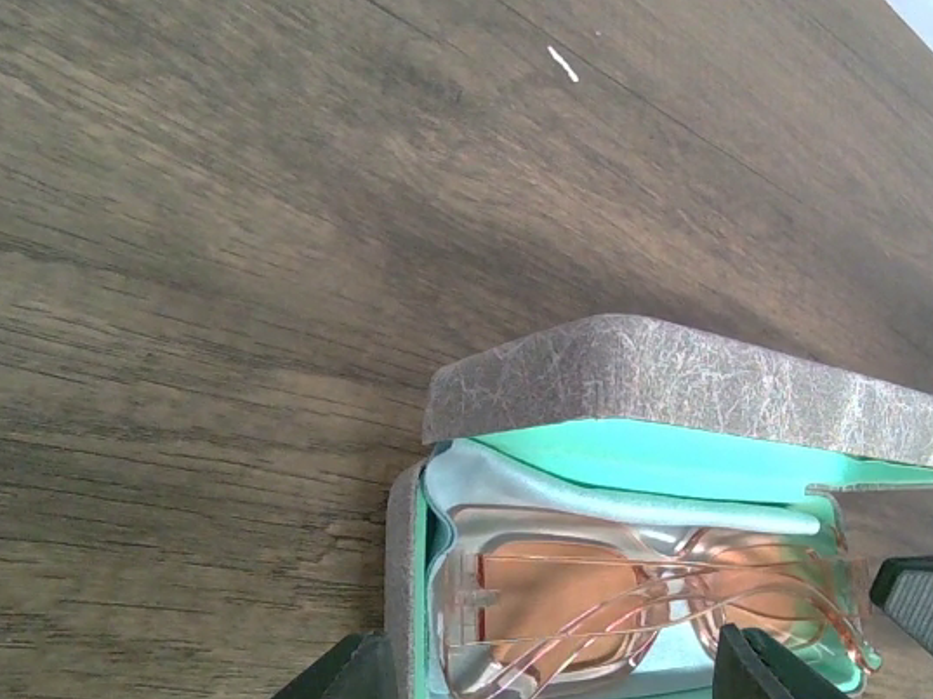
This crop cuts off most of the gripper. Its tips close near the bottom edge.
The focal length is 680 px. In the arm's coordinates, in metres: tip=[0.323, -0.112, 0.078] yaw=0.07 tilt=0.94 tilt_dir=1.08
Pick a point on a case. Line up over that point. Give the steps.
Case: at (624, 402)
Going straight down, the gripper lands at: (399, 664)
Error right in the image ~ 0.004 m
Error up in the image ~ 0.037 m
Image right, in the arm's axes = (cos(yaw), sin(yaw)) = (cos(0.07), sin(0.07)) = (0.998, 0.070)
Image up, in the arm's axes = (-sin(yaw), cos(yaw)) = (-0.070, 0.998)
Move = error right * image right + error up * image up = 0.004 * (0.998, 0.070) + 0.037 * (-0.070, 0.998) = (0.001, 0.037) m
Target = tip + move = (0.323, -0.112) + (0.001, 0.037) = (0.324, -0.075) m
Distance to move = sqrt(0.001**2 + 0.037**2) = 0.037 m
Lined up before the move (within 0.02 m)? 0.037 >= 0.02, so no
